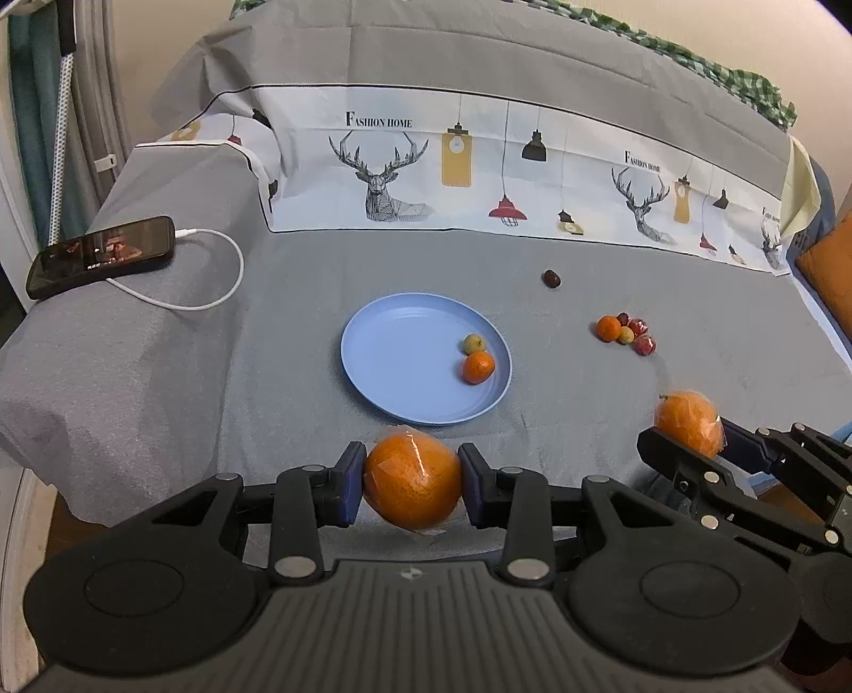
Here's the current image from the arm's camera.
Would shoving the phone leftward bring it closer to the middle of the picture?
No.
A shout from the camera bounces off each object. Which of the small green fruit at (x=473, y=343) or the phone sends its echo back quicker?
The phone.
If the image is split into two equal columns numbered 0 and 1 from the right, which holds the phone, column 1 or column 0?
Column 1.
If the arm drove the camera straight at either of the phone or the dark fruit at (x=551, y=277) at the same speed, which would leave more time to stop before impact?
The dark fruit.
